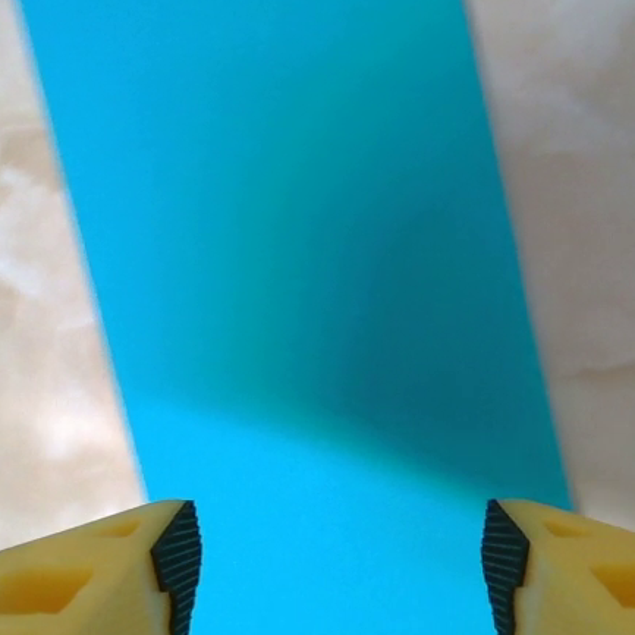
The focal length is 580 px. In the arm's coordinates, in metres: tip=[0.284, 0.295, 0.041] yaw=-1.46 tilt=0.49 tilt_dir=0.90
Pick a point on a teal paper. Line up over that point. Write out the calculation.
Teal paper: at (272, 123)
Spot straight below the gripper: (390, 465)
Offset right in the image: about -0.024 m
Offset up in the image: about 0.070 m
Image right, in the arm's axes = (cos(yaw), sin(yaw)) = (cos(-1.46), sin(-1.46)) = (0.111, -0.994)
Image up, in the arm's axes = (-sin(yaw), cos(yaw)) = (0.994, 0.111)
Move = offset right * image right + offset up * image up = -0.024 * (0.111, -0.994) + 0.070 * (0.994, 0.111) = (0.067, 0.032) m
Goal = tip + move = (0.284, 0.295) + (0.067, 0.032) = (0.351, 0.327) m
Length of the move = sqrt(0.067^2 + 0.032^2) = 0.074 m
Lined up already (within 0.02 m)? 0.074 >= 0.02, so no
